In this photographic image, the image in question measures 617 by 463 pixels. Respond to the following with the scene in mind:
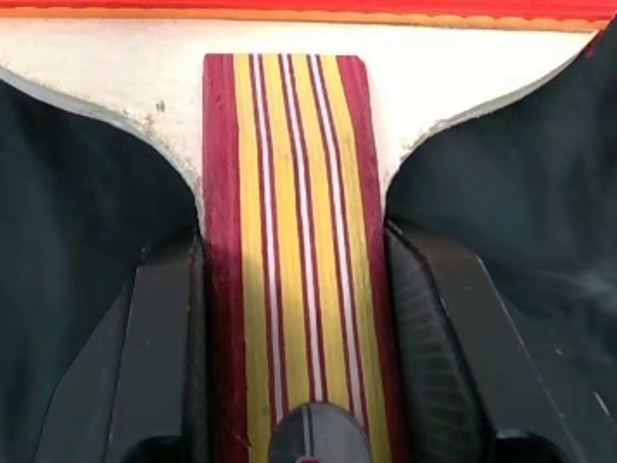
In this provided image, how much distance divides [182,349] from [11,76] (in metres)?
0.057

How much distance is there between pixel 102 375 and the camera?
0.213 feet

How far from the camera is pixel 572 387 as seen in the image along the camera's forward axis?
6.7 centimetres

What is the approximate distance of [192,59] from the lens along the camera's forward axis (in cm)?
10.2

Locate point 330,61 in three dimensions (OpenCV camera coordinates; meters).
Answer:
(0.003, -0.026, 0.105)

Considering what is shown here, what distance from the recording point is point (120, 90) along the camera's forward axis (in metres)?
0.098

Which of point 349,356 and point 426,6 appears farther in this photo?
point 426,6

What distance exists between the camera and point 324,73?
0.338 feet

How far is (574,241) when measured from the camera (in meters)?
0.123

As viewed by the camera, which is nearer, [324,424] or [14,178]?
[324,424]

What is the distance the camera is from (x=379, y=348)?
0.085 metres

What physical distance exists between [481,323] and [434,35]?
59 mm

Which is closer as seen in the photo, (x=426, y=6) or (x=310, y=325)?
(x=310, y=325)

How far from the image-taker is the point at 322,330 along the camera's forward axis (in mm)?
83

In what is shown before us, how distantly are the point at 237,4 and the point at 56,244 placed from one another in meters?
0.049

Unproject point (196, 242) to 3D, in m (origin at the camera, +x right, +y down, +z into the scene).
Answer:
(-0.014, 0.001, 0.087)

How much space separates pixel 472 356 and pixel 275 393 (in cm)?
2.3

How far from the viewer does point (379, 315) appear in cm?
8.6

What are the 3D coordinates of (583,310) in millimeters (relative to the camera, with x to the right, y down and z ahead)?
(44, 13, 118)
